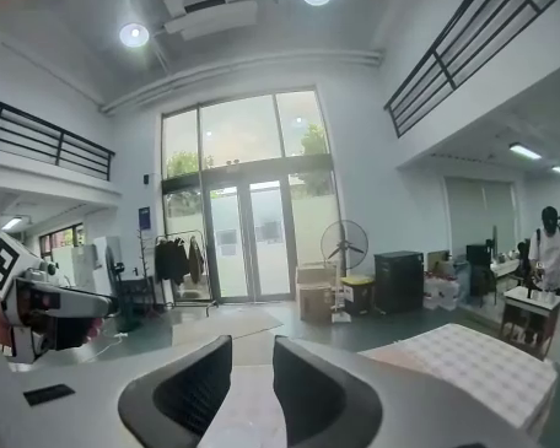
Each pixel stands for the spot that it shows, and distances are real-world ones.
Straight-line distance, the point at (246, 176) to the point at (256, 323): 8.7 feet.
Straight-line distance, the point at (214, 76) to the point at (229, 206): 9.3 feet.
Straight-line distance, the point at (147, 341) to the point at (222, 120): 13.7 feet.
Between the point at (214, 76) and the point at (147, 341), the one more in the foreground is the point at (147, 341).
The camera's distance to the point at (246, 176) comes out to 11.5 feet.
